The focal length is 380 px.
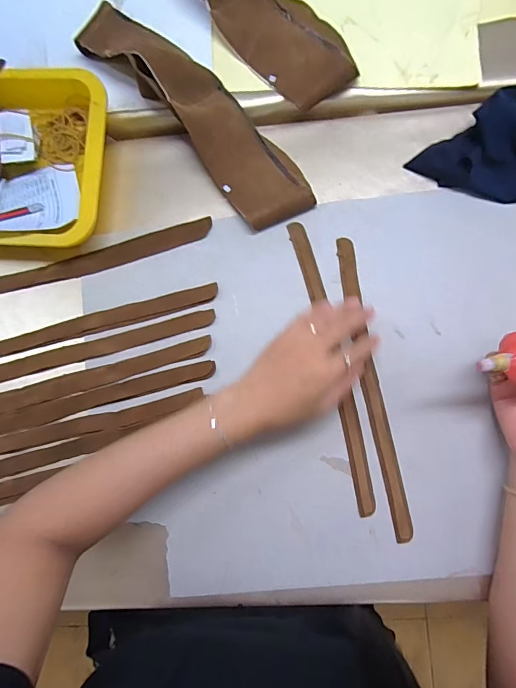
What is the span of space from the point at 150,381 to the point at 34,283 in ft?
0.594

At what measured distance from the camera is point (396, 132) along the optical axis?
0.458m

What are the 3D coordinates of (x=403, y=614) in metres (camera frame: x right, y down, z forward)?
(0.386, 0.724, 0.946)

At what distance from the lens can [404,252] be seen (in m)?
0.428

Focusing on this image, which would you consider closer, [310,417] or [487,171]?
[310,417]

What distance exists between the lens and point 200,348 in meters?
0.417

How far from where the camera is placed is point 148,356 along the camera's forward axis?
0.418m

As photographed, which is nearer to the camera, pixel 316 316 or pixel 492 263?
pixel 316 316

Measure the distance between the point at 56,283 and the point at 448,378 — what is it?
1.469 feet

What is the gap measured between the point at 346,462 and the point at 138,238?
0.344 metres

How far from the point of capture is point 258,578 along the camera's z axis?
359mm

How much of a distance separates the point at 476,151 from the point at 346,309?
0.730 ft

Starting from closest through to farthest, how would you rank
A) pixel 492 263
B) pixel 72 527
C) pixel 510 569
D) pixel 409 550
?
pixel 72 527
pixel 510 569
pixel 409 550
pixel 492 263

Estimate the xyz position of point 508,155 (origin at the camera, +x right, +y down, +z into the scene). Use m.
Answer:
(0.253, -0.187, 0.409)

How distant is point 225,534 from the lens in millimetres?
373

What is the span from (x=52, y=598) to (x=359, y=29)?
0.645 metres

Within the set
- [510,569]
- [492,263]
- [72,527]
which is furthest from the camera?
[492,263]

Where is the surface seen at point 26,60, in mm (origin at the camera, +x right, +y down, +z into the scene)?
(-282, -338, 490)

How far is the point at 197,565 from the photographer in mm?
367

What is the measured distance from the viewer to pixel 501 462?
36.9 cm

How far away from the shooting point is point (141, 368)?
41.6cm

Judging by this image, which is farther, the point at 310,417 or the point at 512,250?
the point at 512,250

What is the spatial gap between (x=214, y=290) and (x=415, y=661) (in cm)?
113.5
